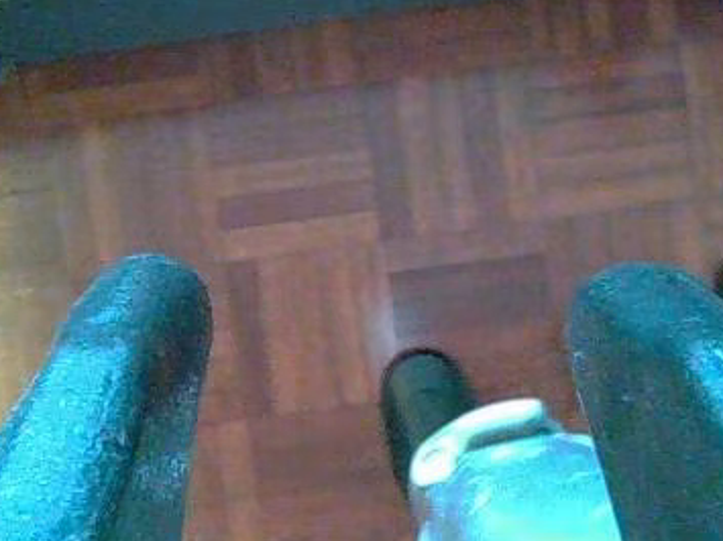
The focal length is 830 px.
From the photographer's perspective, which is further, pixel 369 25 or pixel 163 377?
pixel 369 25

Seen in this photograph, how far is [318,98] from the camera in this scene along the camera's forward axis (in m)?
0.65

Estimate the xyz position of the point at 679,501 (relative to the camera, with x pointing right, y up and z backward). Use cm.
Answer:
(2.9, -2.1, -7.7)

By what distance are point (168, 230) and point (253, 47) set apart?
161 millimetres

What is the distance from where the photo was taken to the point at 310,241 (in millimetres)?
655

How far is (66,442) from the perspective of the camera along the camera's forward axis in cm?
6.3

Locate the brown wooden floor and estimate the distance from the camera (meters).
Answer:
(288, 175), 0.656 meters

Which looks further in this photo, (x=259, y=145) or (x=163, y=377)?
(x=259, y=145)

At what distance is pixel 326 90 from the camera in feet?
2.14

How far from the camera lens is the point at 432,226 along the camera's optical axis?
655 mm

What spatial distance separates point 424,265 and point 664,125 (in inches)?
8.56

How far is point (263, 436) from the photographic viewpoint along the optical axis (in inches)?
26.00

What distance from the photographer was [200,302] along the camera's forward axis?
98 mm

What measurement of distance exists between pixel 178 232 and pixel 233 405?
0.14m

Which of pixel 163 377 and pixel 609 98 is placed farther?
pixel 609 98

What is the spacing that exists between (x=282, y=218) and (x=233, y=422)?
0.17 meters

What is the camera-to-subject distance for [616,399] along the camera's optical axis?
0.305 feet

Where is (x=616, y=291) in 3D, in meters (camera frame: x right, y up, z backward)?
(0.029, -0.002, -0.096)
